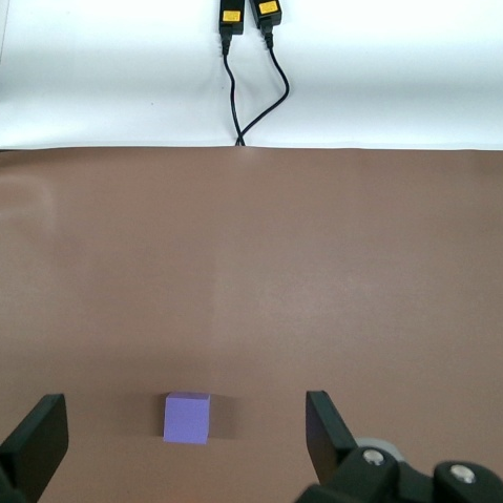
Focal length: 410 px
1. Need depth of the purple block at column 186, row 418 from the camera.
A: 87 cm
B: 57 cm
C: 132 cm
B
2. You're looking through the wrist camera. How would you move to aim straight at the purple block at column 186, row 418?
A: 2 cm to the right, 22 cm down
B: 2 cm to the right, 22 cm up
C: 2 cm to the left, 22 cm down
D: 2 cm to the left, 22 cm up
C
